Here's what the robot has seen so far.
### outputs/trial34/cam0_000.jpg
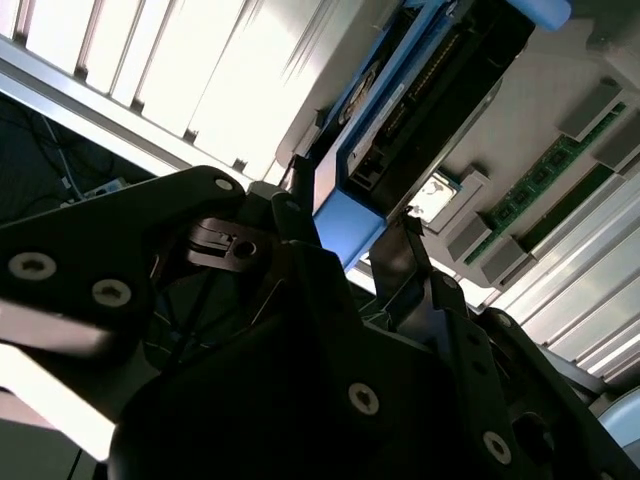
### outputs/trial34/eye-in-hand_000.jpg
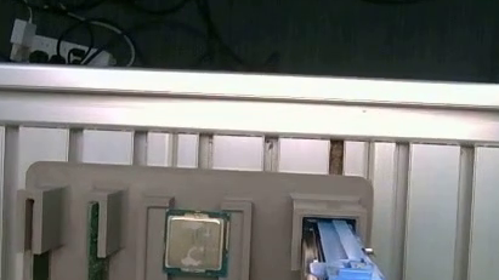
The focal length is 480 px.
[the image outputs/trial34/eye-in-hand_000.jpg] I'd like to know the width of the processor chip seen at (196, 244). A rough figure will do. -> 4 cm
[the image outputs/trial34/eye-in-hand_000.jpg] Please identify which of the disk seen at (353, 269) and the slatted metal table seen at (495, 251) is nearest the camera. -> the disk
